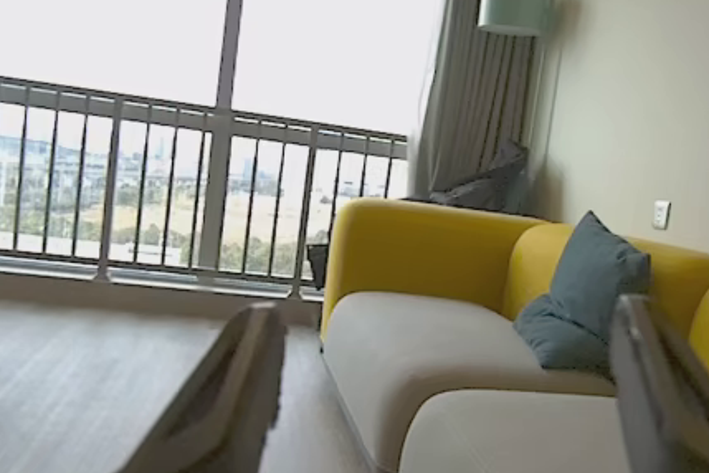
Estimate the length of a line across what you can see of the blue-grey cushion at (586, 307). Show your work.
Real span ≈ 30.9 cm
Opposite edges: (547, 369), (629, 242)
Apparent span = √((629 - 547)² + (369 - 242)²) = 151 px
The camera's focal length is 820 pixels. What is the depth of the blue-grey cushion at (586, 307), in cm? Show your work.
Distance = focal length · real span / apparent span = 820 · 30.9 / 151 = 167.8 cm
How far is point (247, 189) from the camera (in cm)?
337.9
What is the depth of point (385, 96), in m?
3.454
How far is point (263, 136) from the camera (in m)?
3.377
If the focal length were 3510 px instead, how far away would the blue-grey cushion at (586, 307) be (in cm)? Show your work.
Distance = focal length · real span / apparent span = 3510 · 30.9 / 151 = 718.3 cm
